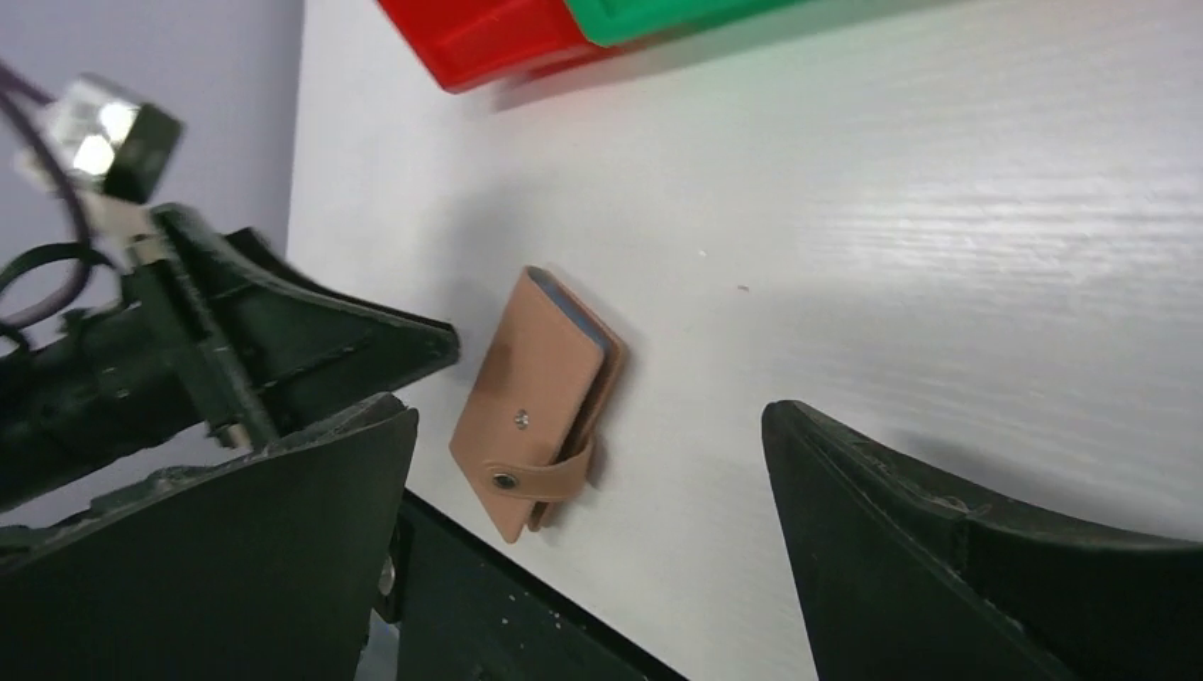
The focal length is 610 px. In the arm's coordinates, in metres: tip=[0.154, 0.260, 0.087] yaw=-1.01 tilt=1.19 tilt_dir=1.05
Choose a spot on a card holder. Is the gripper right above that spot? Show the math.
Card holder: at (553, 362)
Where the gripper would land: (772, 408)
Error right in the image ≈ -0.091 m
Error up in the image ≈ 0.017 m
Image right, in the arm's axes = (cos(yaw), sin(yaw)) = (cos(-1.01), sin(-1.01)) = (0.532, -0.847)
Image up, in the arm's axes = (-sin(yaw), cos(yaw)) = (0.847, 0.532)
Move = error right × image right + error up × image up = -0.091 × (0.532, -0.847) + 0.017 × (0.847, 0.532) = (-0.034, 0.086) m
New position = tip + move = (0.154, 0.260) + (-0.034, 0.086) = (0.120, 0.346) m
Length of the move = √((-0.034)² + 0.086²) = 0.092 m
Lined up (within 0.02 m)? 0.092 ≥ 0.02, so no
